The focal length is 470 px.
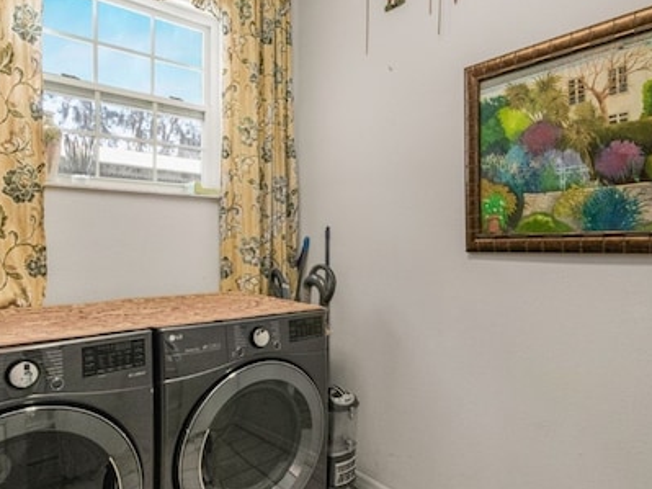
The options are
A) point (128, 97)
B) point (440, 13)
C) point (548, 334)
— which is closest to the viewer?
point (548, 334)

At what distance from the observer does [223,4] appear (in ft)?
8.07

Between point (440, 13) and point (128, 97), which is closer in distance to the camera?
point (440, 13)

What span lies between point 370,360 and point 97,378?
4.24 ft

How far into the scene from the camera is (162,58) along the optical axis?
247cm

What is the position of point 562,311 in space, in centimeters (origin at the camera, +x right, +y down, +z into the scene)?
(81, 23, 157)

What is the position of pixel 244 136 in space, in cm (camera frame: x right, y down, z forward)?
(-42, -56, 251)

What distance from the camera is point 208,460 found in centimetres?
157

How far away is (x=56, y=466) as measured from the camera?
1.31m

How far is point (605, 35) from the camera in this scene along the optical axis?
4.77 ft

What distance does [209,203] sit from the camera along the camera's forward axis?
98.1 inches

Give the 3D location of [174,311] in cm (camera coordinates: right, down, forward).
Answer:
(-57, 26, 181)

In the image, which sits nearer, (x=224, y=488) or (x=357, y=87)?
(x=224, y=488)

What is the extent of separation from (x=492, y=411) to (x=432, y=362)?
0.32 m

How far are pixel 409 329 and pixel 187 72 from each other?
1.75 meters

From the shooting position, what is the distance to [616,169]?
142cm

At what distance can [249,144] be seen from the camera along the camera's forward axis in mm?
2518

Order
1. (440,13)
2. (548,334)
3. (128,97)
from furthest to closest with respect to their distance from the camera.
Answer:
(128,97) > (440,13) > (548,334)

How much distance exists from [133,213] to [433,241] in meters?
1.38

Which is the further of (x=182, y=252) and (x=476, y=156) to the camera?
(x=182, y=252)

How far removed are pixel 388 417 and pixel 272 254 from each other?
1.06 m

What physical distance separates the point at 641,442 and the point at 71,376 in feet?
5.50

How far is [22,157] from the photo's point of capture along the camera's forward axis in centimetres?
192
